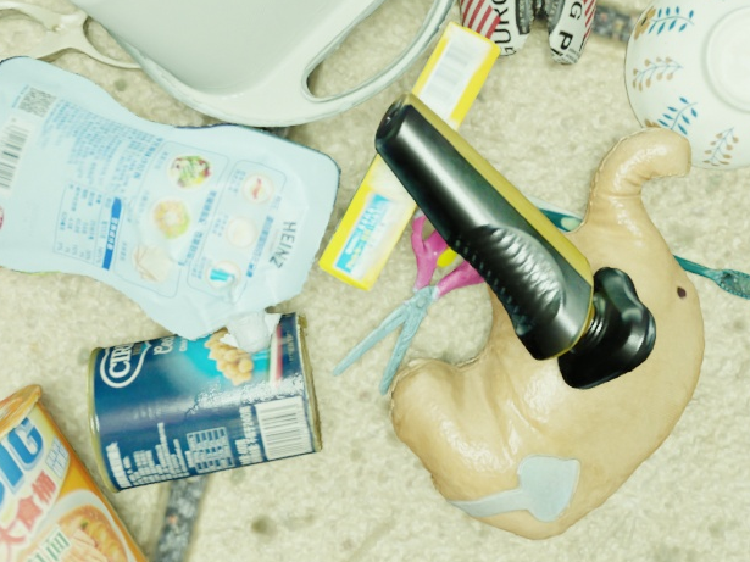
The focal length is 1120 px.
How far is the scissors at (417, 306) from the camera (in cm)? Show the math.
Opposite edges: (422, 215), (337, 375)
Physical size across the view ~ 9.9 cm
Size in the image = sqrt((422 - 337)**2 + (375 - 215)**2) = 181 px
Depth = focal length * physical size / size in the image = 1120 * 9.9 / 181 = 61.3 cm
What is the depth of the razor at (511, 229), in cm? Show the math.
Opposite edges: (374, 137), (642, 364)
Physical size across the view ~ 16.6 cm
Size in the image = sqrt((642 - 374)**2 + (364 - 137)**2) = 351 px
Depth = focal length * physical size / size in the image = 1120 * 16.6 / 351 = 53.0 cm
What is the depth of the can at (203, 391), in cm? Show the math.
Opposite edges: (90, 425), (313, 385)
Physical size across the view ~ 11.9 cm
Size in the image = sqrt((313 - 90)**2 + (425 - 385)**2) = 227 px
Depth = focal length * physical size / size in the image = 1120 * 11.9 / 227 = 58.7 cm
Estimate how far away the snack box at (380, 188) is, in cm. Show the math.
Opposite edges: (477, 32), (342, 280)
Physical size across the view ~ 14.9 cm
Size in the image = sqrt((477 - 342)**2 + (280 - 32)**2) = 282 px
Depth = focal length * physical size / size in the image = 1120 * 14.9 / 282 = 59.2 cm
